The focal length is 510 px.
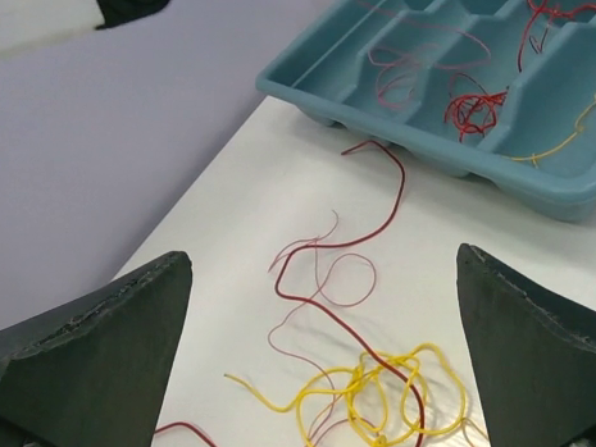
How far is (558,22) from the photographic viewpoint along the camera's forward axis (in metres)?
0.544

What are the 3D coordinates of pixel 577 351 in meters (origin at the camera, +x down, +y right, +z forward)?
(0.019, 0.041, 0.073)

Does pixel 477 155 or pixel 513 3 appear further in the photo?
pixel 513 3

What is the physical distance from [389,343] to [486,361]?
32.9 cm

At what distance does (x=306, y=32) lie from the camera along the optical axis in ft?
2.357

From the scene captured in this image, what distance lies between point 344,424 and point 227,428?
0.404 ft

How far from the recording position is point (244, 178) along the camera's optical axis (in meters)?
0.743

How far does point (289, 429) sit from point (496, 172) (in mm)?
276

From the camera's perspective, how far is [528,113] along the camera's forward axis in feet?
1.456

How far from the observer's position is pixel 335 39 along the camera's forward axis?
2.392ft

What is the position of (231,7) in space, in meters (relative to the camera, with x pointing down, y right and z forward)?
(-0.356, -0.109, 0.823)

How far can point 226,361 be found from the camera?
21.04 inches

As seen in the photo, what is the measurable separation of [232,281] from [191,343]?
83mm

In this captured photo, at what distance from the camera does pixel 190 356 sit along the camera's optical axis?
570 mm

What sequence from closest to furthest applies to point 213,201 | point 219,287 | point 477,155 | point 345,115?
point 477,155, point 345,115, point 219,287, point 213,201

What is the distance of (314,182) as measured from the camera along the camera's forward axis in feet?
2.107

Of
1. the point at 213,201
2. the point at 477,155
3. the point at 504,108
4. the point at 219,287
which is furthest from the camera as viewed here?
the point at 213,201

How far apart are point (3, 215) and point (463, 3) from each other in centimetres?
67.2

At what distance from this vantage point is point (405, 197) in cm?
53.6

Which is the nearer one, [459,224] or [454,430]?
[454,430]

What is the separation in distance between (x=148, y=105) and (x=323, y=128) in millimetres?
273

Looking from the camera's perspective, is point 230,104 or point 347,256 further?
point 230,104

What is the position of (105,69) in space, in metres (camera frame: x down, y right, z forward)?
(-0.218, -0.271, 0.725)
